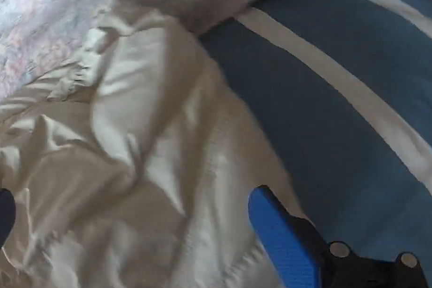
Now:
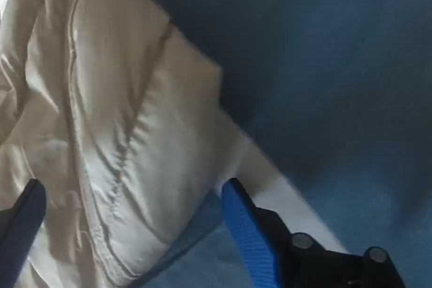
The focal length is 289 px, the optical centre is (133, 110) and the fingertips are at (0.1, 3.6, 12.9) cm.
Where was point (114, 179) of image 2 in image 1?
[221, 279]
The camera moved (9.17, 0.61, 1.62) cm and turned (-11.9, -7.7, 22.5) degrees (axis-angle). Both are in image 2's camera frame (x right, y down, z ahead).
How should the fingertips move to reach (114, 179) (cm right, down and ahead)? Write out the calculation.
Match in image 1: (221, 279)
Lens distortion: too large to triangulate
Estimated depth ≈ 10.5 cm
Right of the camera = (x - centre x) × depth / focal length = (114 - 133) × 10.5 / 289 = -0.7 cm
Down from the camera = (y - centre y) × depth / focal length = (179 - 110) × 10.5 / 289 = 2.5 cm
From the fingertips = (right, down, depth) - fingertips = (-0.7, 2.5, 10.5) - (0.1, 3.6, 12.9) = (-0.8, -1.1, -2.4) cm
Would closing now pinch that exact spot? maybe
